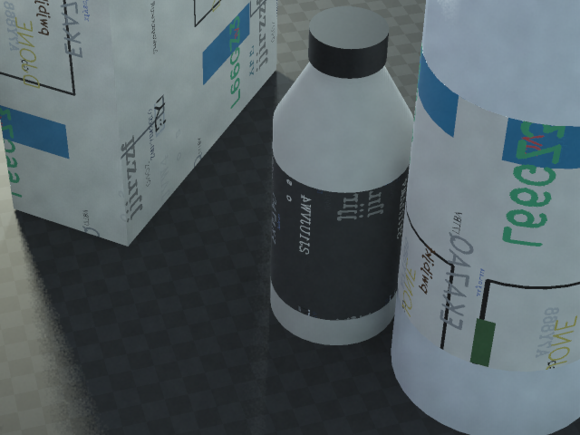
How far off is the bottle at 339,184 from whoever took this picture (cm)?
Answer:
Roughly 50.4 cm.
I want to know how far the point at 15,33 is from the camera. Measure in cm.
Answer:
The depth is 55.4 cm.
From the camera's point of view, how much farther is the point at 91,353 than the point at 447,174 (cm)?
Answer:
About 9.8 cm further away.
how far away is the point at 104,178 from the camera in this shot
Measure in cm.
Answer:
Approximately 58.5 cm.
the depth at the point at 149,157 (cm)?
Answer:
Depth: 60.0 cm.
